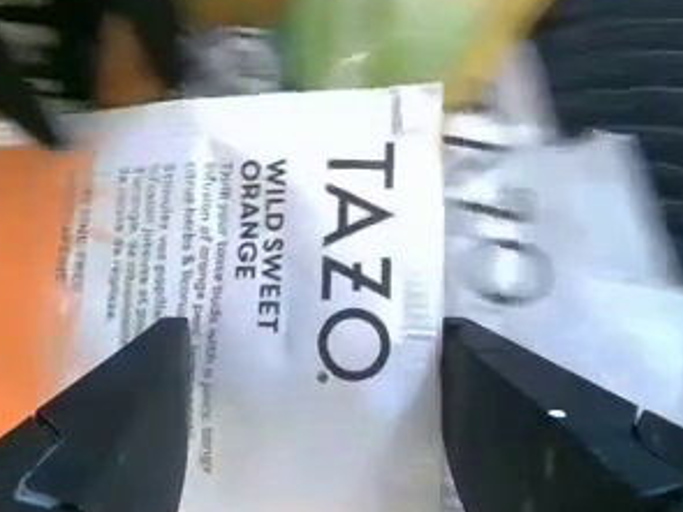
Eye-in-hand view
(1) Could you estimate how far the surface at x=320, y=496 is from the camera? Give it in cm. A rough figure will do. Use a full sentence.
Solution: In this image, the depth of the surface at x=320, y=496 is roughly 11 cm.
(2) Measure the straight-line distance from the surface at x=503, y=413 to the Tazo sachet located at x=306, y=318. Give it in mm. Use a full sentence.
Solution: The direct distance between the surface at x=503, y=413 and the Tazo sachet located at x=306, y=318 works out to 35 mm.
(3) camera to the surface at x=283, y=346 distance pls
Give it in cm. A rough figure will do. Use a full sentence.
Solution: The camera is separated from the surface at x=283, y=346 by 11 cm.
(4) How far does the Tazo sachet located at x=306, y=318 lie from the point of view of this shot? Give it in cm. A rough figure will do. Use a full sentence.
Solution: The depth of the Tazo sachet located at x=306, y=318 is 11 cm.
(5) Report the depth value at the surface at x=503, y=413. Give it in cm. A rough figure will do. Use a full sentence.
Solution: The surface at x=503, y=413 appears at a camera distance of 9 cm.
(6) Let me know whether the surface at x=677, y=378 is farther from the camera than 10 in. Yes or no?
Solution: no
